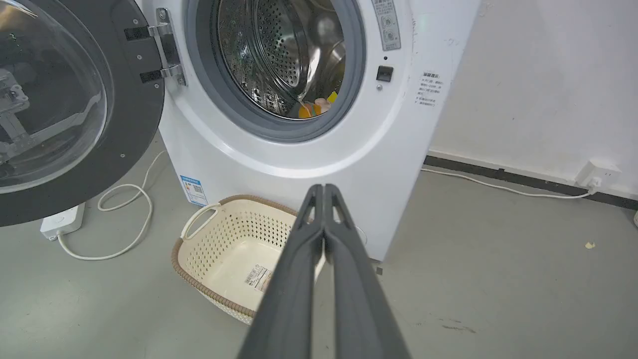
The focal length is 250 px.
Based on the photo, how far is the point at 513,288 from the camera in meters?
0.605

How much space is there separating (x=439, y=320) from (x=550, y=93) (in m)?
0.761

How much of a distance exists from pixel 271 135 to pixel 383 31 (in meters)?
0.286

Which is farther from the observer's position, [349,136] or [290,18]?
[290,18]

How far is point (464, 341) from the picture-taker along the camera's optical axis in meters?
0.514

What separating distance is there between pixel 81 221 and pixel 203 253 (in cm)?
48.5

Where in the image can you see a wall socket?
[597,172]

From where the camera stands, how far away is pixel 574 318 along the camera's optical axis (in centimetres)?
54.5

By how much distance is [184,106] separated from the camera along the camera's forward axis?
0.538 metres

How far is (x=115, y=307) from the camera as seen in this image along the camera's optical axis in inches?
21.21

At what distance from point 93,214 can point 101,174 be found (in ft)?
1.450

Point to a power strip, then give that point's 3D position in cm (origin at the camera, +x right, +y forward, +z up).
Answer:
(62, 220), at (-75.3, 68.9, -12.7)

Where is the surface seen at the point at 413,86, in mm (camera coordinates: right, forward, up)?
(141, 353, 133)

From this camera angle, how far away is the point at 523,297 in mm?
587

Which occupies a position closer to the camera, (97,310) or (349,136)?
(349,136)

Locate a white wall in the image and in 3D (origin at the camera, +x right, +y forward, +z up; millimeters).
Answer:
[538, 75], at (674, 710, 311)

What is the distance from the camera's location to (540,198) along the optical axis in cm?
86.5

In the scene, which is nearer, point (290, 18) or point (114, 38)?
point (114, 38)

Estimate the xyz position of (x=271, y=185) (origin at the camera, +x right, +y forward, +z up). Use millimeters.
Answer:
(-109, 584, -20)

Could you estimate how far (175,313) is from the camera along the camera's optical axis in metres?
0.534
